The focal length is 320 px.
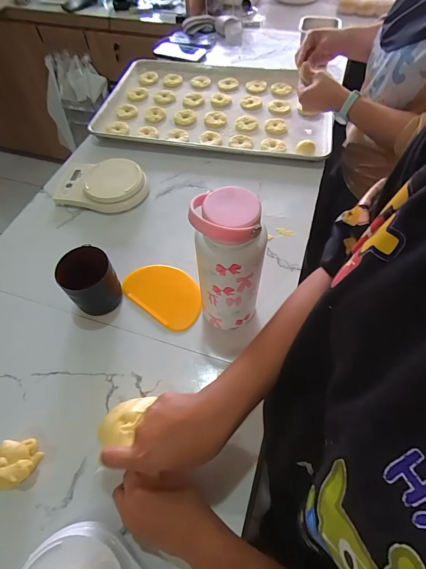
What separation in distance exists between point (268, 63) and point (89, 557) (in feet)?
4.244

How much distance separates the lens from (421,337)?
0.509 ft

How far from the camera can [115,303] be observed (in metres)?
0.541

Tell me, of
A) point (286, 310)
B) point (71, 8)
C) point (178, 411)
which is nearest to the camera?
point (178, 411)

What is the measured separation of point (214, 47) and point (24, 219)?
0.894 m

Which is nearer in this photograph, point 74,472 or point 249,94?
point 74,472

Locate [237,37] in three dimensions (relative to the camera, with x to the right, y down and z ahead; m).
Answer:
(0.088, -0.867, 1.116)

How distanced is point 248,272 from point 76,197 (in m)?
0.466

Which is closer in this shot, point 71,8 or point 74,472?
point 74,472

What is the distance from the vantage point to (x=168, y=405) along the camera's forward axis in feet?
1.079

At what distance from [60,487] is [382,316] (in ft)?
1.474

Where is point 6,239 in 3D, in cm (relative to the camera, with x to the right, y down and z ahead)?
(-40.9, -8.8, 63.1)

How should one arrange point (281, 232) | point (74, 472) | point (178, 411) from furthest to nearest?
point (281, 232)
point (74, 472)
point (178, 411)

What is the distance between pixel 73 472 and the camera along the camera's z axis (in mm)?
422

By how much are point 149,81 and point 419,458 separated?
1095 millimetres

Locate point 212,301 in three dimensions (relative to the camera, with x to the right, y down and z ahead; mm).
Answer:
(-1, 24, 459)

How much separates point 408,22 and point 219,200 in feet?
1.801

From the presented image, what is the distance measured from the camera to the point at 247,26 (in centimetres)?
116.7

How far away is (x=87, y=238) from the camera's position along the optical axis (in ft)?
2.134

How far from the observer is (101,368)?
49.6 cm

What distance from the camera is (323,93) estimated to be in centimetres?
64.7

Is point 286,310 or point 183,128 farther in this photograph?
point 183,128

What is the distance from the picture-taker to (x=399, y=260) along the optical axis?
0.179 meters
